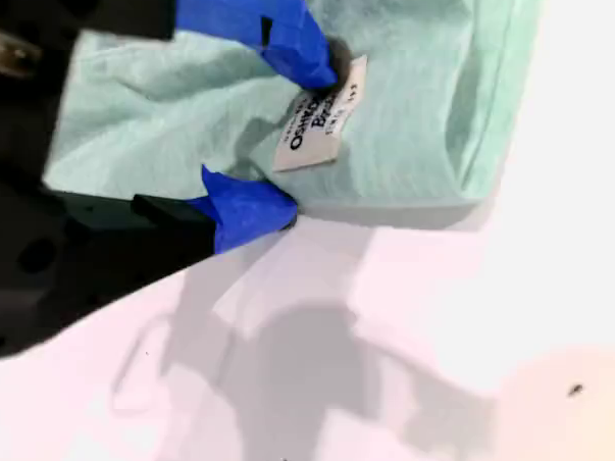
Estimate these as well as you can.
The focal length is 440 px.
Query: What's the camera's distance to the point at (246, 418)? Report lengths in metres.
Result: The camera is separated from the point at (246, 418) by 0.125 metres.
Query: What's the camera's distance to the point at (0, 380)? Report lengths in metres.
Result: The camera is separated from the point at (0, 380) by 0.185 metres.
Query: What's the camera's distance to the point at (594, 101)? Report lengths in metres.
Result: The camera is separated from the point at (594, 101) by 0.101 metres.
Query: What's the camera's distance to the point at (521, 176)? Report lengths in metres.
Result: The camera is separated from the point at (521, 176) by 0.104 metres.
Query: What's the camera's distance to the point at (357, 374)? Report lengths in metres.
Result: The camera is separated from the point at (357, 374) by 0.113 metres.
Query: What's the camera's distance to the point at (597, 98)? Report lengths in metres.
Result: The camera is separated from the point at (597, 98) by 0.100 metres.
